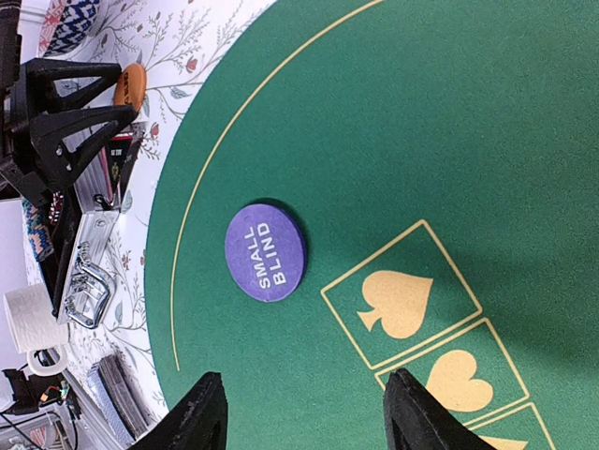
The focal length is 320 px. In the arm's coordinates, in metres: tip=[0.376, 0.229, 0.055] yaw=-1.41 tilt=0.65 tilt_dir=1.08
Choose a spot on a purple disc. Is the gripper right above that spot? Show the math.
Purple disc: at (265, 246)
Going straight down, the gripper lands at: (357, 337)
Gap right in the image ≈ -0.044 m
Gap up in the image ≈ 0.039 m
Image right, in the arm's axes = (cos(yaw), sin(yaw)) = (cos(-1.41), sin(-1.41)) = (0.160, -0.987)
Image up, in the arm's axes = (-sin(yaw), cos(yaw)) = (0.987, 0.160)
Move = gap right × image right + gap up × image up = -0.044 × (0.160, -0.987) + 0.039 × (0.987, 0.160) = (0.031, 0.050) m
Target = tip + move = (0.376, 0.229) + (0.031, 0.050) = (0.407, 0.279) m
Distance to move = √(0.031² + 0.050²) = 0.059 m
Lined up (within 0.02 m)? 0.059 ≥ 0.02, so no
